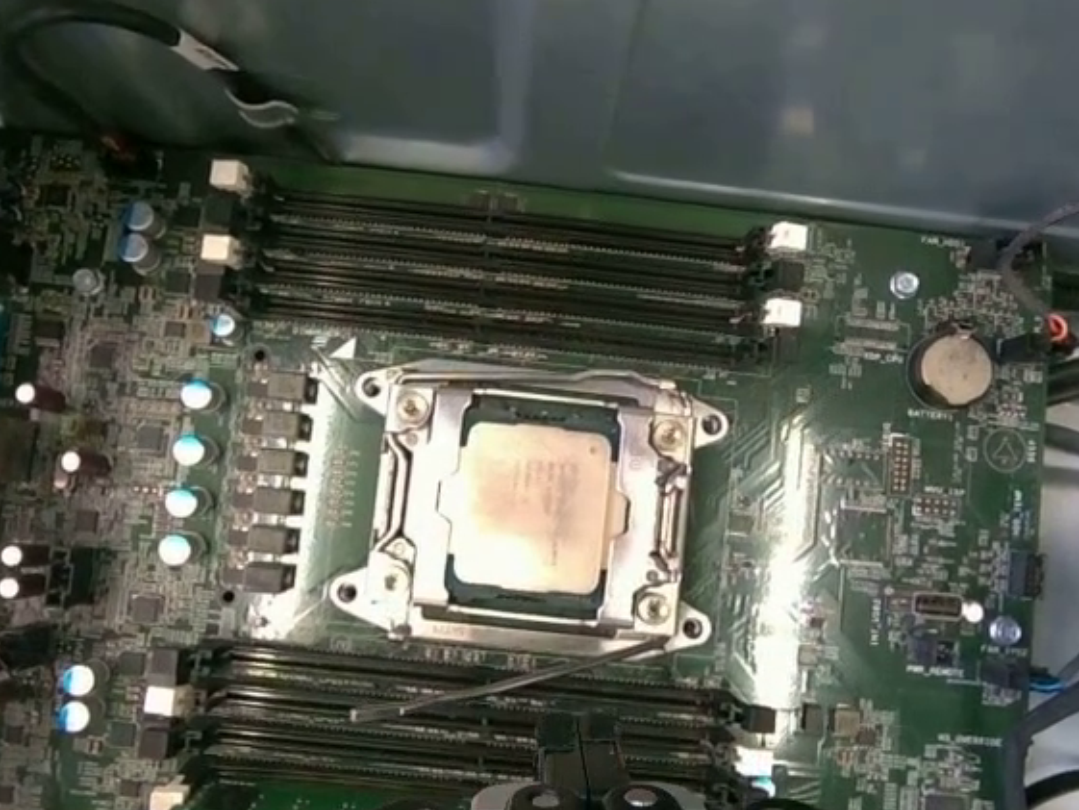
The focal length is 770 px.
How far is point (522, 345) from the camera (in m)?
0.211
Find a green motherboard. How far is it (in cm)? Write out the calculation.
Position in the image: (864, 566)
Edge pixels: (5, 518), (1035, 550)
Size in pixels = sqrt((1035 - 5)^2 + (550 - 518)^2) = 1030 px
True size ≈ 28.4 cm
Depth = focal length * true size / size in pixels = 770 * 28.4 / 1030 = 21.2 cm
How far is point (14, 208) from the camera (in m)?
0.210
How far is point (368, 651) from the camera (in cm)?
20.5
